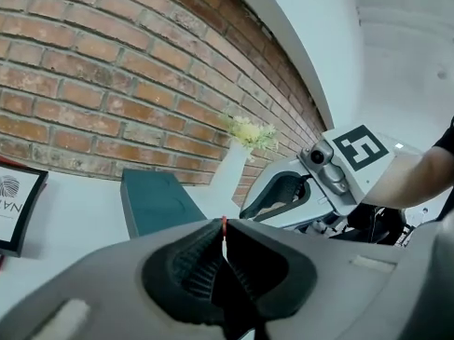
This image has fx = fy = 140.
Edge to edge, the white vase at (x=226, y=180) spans 81 mm.
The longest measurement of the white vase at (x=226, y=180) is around 196 mm.
